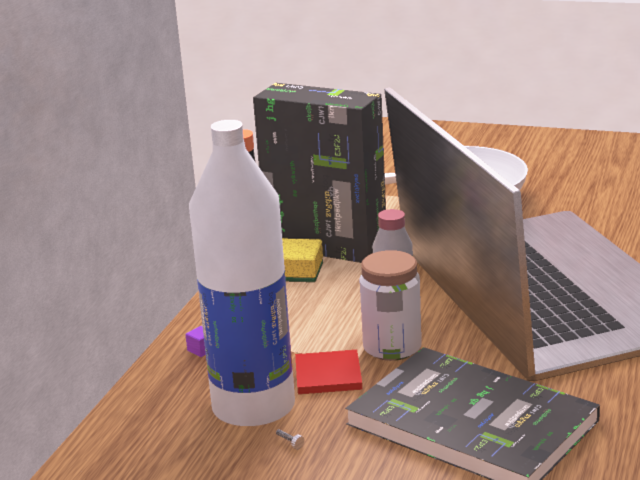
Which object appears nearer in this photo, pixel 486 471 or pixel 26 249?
pixel 486 471

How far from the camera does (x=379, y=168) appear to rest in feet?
5.19

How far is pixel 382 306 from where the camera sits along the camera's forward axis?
4.415ft

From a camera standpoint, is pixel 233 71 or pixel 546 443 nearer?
pixel 546 443

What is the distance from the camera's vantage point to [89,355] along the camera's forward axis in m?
1.96

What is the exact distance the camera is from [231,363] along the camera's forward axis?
1252mm

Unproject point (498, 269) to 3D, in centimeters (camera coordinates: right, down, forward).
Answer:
(18.8, 3.1, 131.7)

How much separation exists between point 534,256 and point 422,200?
0.560 feet

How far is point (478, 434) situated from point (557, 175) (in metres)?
0.70

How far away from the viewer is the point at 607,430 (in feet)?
4.06

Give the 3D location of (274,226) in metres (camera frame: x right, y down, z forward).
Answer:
(-0.044, -0.013, 1.210)

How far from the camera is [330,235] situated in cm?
160.3

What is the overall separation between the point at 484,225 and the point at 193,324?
1.243 ft

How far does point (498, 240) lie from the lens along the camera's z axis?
50.92 inches

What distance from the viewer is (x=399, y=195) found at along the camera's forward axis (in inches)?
62.32

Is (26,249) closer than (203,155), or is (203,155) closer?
(26,249)

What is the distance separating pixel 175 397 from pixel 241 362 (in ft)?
0.42

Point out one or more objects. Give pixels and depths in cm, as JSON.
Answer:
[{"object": "tile", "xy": [328, 372], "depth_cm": 134.9}, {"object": "bolt", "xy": [294, 440], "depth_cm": 123.3}]
